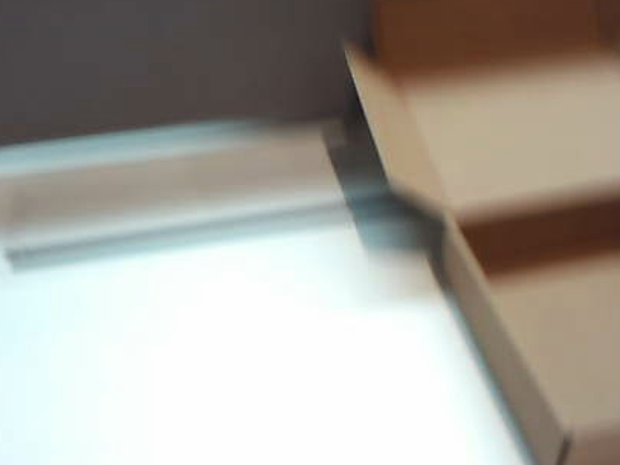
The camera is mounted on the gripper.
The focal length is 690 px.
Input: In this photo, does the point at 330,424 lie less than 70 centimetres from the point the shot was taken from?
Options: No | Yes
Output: Yes
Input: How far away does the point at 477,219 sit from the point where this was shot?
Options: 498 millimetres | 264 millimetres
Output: 498 millimetres
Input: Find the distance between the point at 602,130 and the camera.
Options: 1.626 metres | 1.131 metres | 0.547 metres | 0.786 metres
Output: 0.547 metres
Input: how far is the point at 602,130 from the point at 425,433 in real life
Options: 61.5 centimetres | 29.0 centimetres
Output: 29.0 centimetres
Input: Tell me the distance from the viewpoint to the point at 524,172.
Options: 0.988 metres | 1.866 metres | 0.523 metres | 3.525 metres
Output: 0.523 metres
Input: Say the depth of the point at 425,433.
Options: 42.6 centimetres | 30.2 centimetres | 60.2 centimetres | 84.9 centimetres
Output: 42.6 centimetres
